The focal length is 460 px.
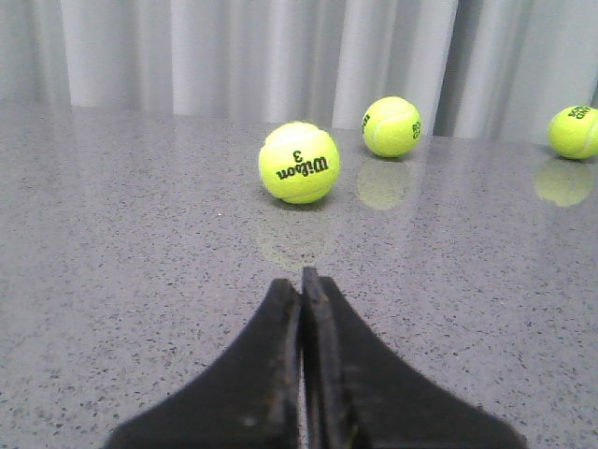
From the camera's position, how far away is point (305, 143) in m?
0.348

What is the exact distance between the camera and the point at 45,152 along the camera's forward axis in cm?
46.5

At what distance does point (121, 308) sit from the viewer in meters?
0.245

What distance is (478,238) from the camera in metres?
0.353

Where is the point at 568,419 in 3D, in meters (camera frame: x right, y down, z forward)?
(0.114, 0.091, 0.197)

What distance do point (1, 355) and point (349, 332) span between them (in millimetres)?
195

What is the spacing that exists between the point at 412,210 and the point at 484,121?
0.310 metres

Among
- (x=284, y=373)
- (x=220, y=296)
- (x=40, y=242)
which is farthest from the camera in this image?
(x=40, y=242)

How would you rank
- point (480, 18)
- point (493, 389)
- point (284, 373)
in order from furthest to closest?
1. point (480, 18)
2. point (493, 389)
3. point (284, 373)

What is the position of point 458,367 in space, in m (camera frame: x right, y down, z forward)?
(0.076, 0.077, 0.222)

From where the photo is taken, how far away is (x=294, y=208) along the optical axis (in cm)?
37.7

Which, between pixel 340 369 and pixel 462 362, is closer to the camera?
pixel 340 369

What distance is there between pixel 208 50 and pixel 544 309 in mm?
513

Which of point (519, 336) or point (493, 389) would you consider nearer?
point (493, 389)

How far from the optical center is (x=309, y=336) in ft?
0.323

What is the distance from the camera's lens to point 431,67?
23.90 inches

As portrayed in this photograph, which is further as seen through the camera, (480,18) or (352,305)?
(480,18)

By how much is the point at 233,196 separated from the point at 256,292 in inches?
5.56

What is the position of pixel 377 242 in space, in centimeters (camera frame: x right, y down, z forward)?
(5.7, 2.7, 33.5)

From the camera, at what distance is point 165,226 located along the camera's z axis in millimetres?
335

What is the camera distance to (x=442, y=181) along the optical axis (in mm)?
470

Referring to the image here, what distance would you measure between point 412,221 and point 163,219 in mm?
195

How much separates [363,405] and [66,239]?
0.298m
